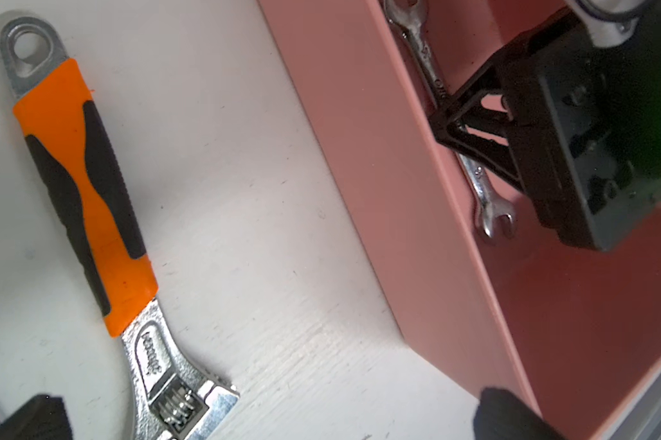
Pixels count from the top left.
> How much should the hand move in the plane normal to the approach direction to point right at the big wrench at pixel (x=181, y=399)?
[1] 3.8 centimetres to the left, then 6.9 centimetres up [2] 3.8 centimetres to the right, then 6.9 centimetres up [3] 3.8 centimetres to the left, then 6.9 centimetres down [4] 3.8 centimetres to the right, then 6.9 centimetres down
[3] 3.8 centimetres to the left, then 6.9 centimetres down
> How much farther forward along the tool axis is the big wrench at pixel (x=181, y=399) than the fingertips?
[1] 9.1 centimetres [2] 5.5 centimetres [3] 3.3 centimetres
[2] 5.5 centimetres
